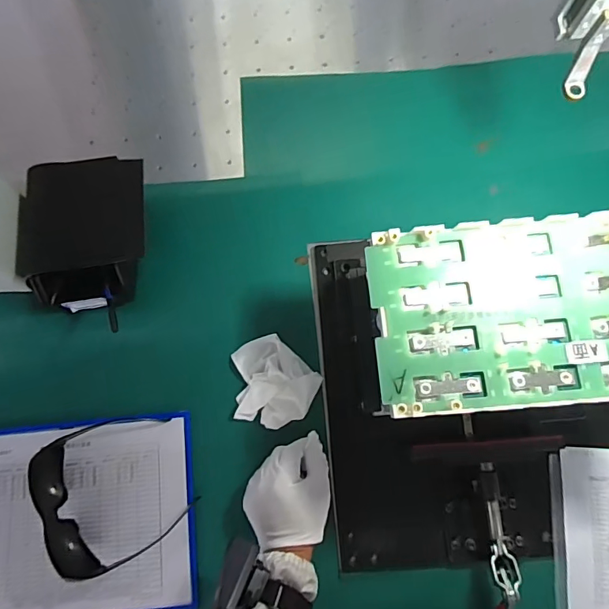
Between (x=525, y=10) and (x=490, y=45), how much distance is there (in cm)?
8.2

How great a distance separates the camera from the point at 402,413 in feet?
1.311

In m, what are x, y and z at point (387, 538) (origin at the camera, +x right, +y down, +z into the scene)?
(0.097, 0.274, 0.531)

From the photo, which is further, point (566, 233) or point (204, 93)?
point (204, 93)

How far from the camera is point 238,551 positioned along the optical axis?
1.533ft

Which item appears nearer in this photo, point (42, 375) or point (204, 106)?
point (42, 375)

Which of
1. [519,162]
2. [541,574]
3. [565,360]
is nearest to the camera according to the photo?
[565,360]

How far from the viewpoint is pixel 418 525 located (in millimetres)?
531

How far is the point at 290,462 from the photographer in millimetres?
502

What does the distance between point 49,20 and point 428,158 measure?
29.12 inches

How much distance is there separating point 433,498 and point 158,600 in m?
0.332

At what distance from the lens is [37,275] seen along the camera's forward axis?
0.538m

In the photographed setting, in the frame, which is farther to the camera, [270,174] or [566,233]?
[270,174]

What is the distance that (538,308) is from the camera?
42.6 cm

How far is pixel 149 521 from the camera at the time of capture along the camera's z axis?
0.533m

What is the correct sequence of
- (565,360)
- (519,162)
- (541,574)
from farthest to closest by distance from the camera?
(519,162)
(541,574)
(565,360)

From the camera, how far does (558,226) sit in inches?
17.25

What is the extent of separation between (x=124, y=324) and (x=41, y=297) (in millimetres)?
99

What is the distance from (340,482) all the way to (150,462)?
23.1cm

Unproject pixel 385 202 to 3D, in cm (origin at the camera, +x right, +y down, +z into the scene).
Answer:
(12.2, -15.4, 68.5)

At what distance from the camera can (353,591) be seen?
522 mm

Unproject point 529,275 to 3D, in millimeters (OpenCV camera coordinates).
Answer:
(216, -28, 437)

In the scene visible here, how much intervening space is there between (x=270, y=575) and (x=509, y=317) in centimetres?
34.4
